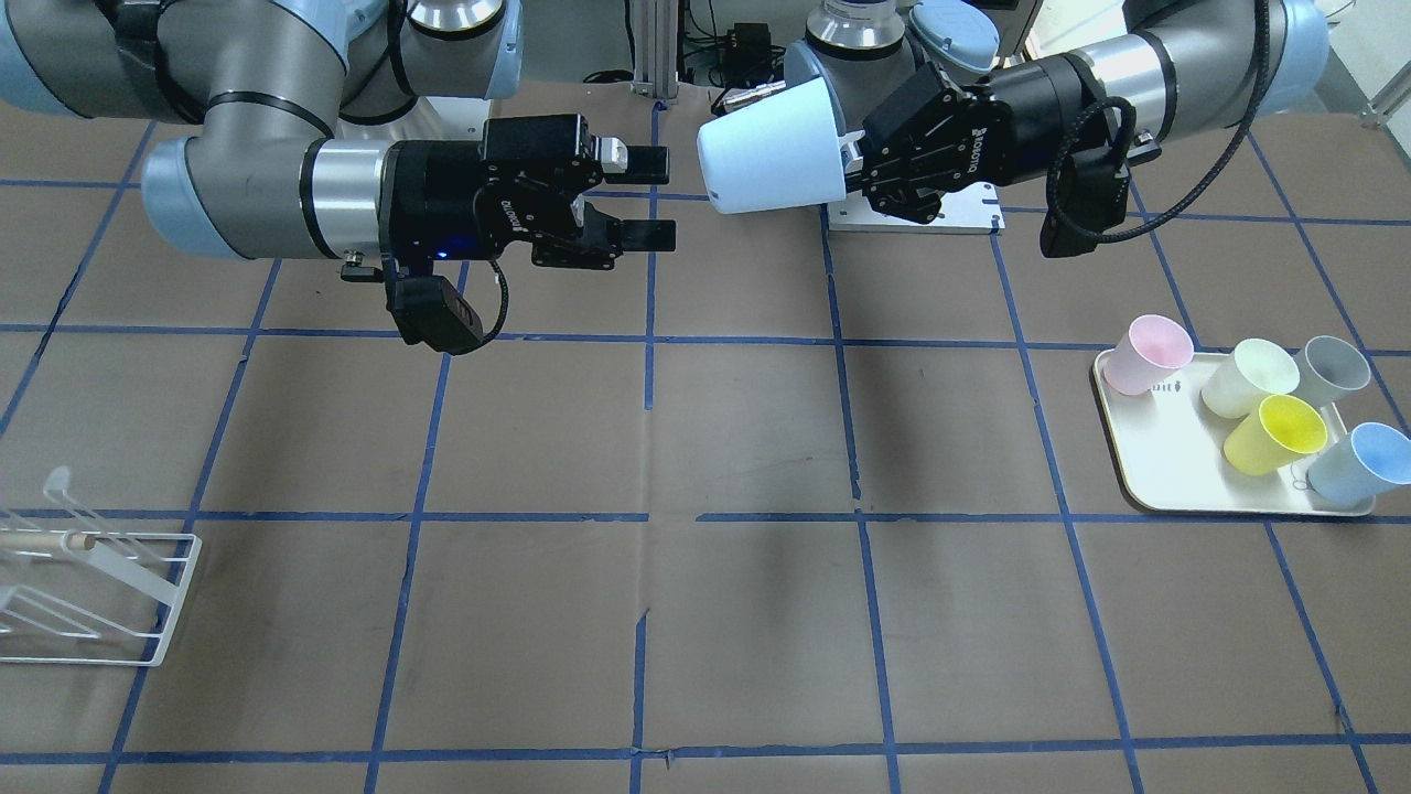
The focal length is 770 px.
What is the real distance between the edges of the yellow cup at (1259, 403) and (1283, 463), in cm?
7.1
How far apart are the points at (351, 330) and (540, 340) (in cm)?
23.4
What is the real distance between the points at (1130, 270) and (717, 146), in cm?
82.4
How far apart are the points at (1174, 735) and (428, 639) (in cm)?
75.2
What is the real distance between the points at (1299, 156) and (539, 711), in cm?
136.0
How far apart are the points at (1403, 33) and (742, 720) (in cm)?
283.0
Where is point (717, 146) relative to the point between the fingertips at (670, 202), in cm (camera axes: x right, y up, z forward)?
3.0, 3.0, -2.1
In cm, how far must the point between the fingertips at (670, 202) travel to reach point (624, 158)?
6.1
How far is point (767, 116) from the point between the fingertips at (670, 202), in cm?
8.1
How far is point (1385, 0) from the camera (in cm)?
226.6
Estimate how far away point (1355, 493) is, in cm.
86.9
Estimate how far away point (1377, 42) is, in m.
2.29
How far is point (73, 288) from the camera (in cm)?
96.3
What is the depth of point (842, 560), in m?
0.83
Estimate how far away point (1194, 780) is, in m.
0.74
